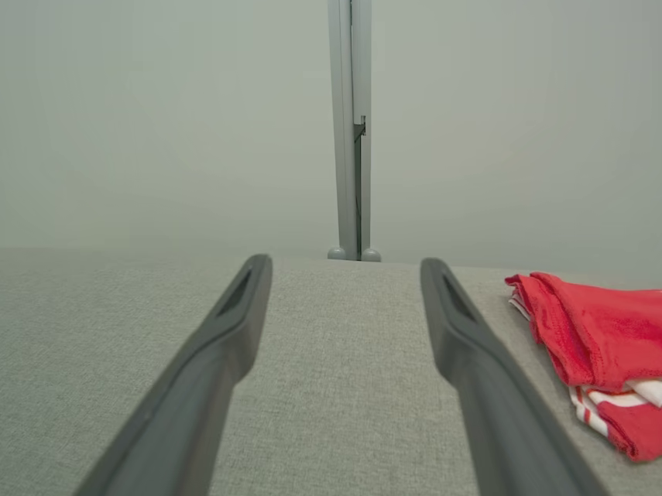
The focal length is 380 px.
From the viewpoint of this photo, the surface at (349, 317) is 34.5 centimeters away.
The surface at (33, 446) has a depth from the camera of 24.2 centimeters.
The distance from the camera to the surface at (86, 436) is 24.5 centimeters.
